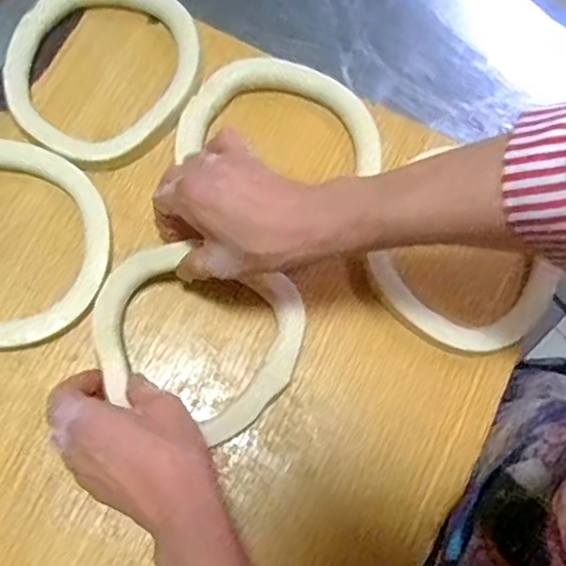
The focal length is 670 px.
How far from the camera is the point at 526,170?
1.101ft

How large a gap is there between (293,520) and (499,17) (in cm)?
46.7

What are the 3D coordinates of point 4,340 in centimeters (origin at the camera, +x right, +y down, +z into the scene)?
(-20.1, 4.1, 47.9)

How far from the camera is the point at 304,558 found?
451mm

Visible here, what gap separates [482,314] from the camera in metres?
0.50

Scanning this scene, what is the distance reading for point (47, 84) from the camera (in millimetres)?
545

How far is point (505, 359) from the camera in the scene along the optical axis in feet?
1.66

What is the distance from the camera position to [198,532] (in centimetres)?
35.7

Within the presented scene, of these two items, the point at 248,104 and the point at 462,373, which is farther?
the point at 248,104

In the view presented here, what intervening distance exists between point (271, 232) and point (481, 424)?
0.731 feet

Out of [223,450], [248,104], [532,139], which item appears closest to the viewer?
[532,139]

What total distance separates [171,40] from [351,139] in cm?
17.3

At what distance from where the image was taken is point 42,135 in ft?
1.71

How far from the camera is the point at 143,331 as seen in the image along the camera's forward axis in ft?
1.60

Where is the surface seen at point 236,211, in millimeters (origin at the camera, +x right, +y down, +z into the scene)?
(-29, -44, 416)

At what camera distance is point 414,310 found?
500 mm

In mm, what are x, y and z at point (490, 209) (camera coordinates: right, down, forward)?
(105, -37, 346)

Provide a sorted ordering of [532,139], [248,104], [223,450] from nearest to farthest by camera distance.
1. [532,139]
2. [223,450]
3. [248,104]

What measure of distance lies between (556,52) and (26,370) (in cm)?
51.9

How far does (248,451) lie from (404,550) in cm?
12.8

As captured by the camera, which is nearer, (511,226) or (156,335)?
(511,226)

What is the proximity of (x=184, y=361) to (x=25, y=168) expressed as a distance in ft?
0.64

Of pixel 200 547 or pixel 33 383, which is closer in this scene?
pixel 200 547
